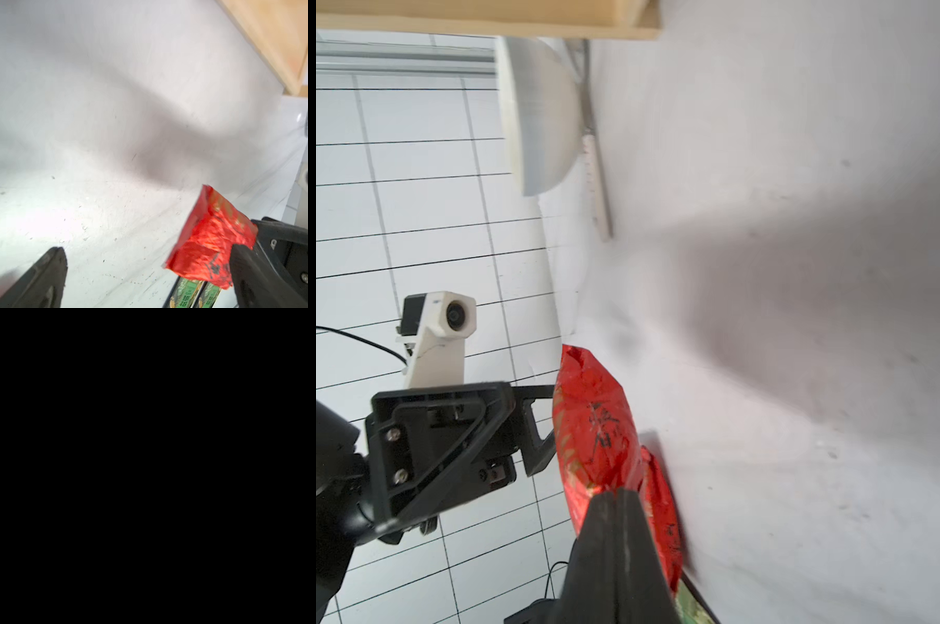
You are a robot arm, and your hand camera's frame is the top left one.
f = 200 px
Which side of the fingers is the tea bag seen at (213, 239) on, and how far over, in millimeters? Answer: 45 millimeters to the right, roughly.
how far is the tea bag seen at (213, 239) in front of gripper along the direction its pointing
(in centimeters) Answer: Still 3 centimeters.
